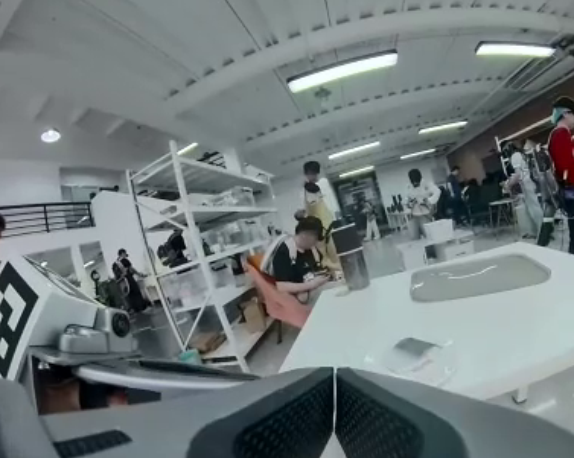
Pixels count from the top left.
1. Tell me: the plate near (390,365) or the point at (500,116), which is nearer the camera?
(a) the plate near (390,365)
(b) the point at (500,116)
a
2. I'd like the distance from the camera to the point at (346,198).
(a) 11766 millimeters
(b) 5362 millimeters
b
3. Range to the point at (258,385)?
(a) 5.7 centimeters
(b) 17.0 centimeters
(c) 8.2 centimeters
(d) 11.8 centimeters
c
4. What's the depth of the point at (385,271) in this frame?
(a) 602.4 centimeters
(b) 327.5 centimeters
b
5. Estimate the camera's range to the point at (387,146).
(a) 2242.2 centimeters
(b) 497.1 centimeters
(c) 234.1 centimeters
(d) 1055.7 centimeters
b
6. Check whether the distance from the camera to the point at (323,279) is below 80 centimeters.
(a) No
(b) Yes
a
